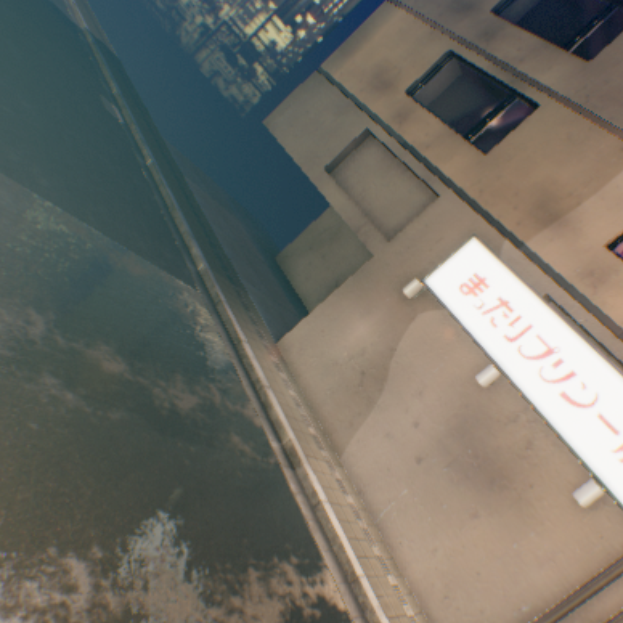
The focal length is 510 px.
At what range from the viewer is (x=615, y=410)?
7.81 meters

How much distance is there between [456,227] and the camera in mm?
11433

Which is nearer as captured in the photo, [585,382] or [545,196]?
[585,382]

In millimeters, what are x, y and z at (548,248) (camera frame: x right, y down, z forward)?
(4805, -1275, 9945)

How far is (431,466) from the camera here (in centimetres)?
946

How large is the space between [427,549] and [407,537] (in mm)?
467

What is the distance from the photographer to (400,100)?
14.2 metres

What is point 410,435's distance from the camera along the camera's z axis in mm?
9967

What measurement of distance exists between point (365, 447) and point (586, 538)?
4.44 meters

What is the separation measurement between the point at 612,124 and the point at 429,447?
25.2 feet

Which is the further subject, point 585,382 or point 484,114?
point 484,114

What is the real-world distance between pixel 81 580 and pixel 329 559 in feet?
14.0

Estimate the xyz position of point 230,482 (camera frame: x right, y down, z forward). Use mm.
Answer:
(-1116, 2452, 7384)

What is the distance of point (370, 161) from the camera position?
1434 cm

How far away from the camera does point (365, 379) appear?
11129 mm

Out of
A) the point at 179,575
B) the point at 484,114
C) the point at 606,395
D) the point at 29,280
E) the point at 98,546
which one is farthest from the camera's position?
the point at 484,114

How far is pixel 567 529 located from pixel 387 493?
3.34 m

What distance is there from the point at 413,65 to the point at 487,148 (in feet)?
11.8

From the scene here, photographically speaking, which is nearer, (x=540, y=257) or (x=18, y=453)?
(x=18, y=453)

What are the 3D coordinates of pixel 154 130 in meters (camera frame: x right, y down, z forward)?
(-5.72, -6.72, 20.68)

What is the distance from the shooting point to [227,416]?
28.8ft

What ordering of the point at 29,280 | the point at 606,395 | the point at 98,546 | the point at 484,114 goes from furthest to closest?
the point at 484,114 → the point at 606,395 → the point at 29,280 → the point at 98,546

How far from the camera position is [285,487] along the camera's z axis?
27.8 feet
